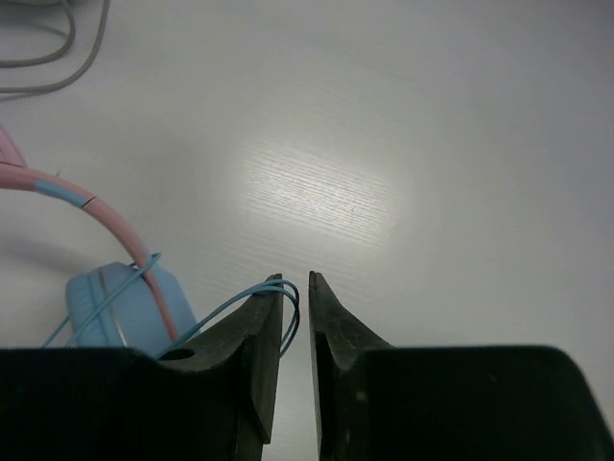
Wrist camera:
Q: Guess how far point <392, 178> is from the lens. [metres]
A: 0.375 metres.
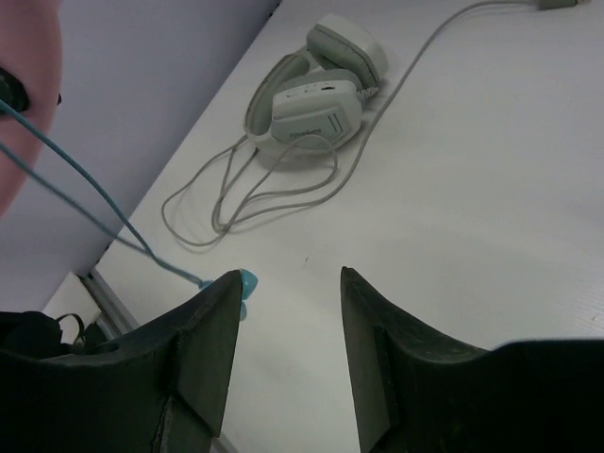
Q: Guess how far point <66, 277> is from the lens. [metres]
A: 0.706 metres.
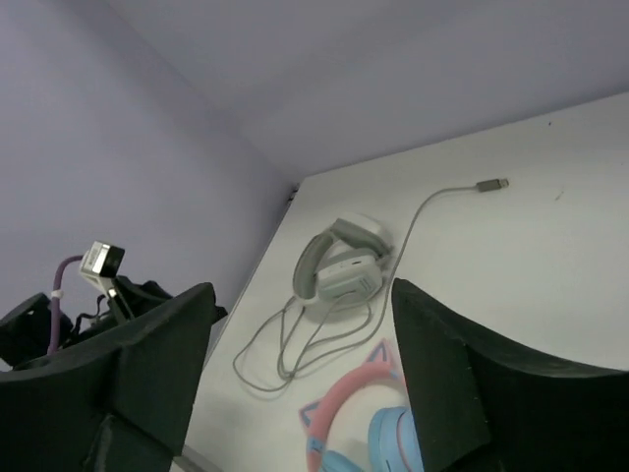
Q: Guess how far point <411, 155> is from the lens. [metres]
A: 0.818 metres.
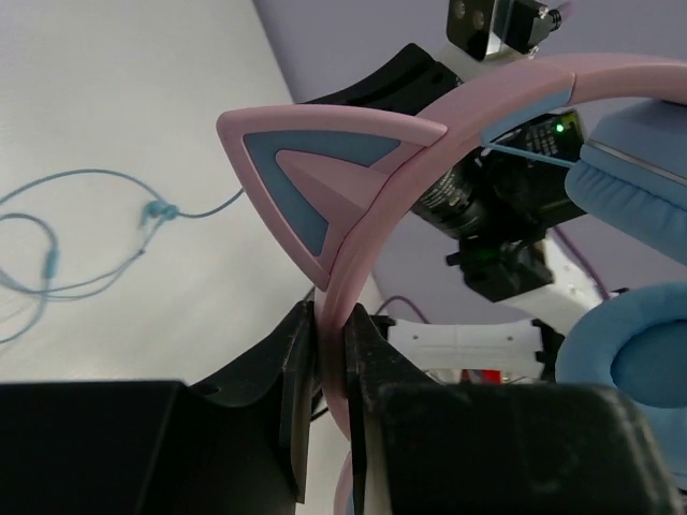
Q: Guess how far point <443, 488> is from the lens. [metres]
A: 0.029 metres.
